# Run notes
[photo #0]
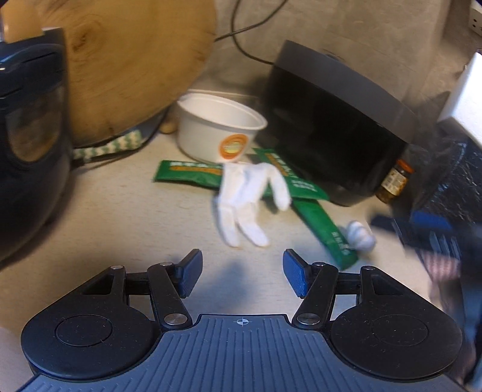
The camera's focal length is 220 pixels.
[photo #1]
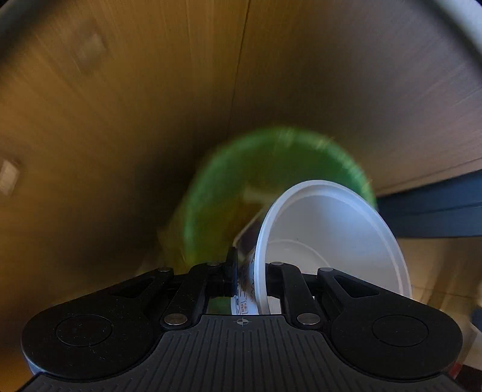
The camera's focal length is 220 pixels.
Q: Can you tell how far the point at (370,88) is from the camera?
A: 19.0 centimetres
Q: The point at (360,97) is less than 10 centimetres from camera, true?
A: no
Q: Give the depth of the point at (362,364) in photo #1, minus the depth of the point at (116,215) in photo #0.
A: -17.5 centimetres
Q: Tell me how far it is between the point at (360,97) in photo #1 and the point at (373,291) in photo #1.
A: 22.1 centimetres
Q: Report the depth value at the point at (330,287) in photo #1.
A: 7.9 centimetres
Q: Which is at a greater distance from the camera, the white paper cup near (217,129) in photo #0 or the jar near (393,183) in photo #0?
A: the jar
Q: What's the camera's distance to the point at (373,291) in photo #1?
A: 7.1 centimetres
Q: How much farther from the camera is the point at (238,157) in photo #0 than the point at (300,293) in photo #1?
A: 25.9 centimetres
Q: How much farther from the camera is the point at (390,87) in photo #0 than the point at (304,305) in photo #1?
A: 38.3 centimetres
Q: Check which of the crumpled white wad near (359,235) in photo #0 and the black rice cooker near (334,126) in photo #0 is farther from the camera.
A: the black rice cooker
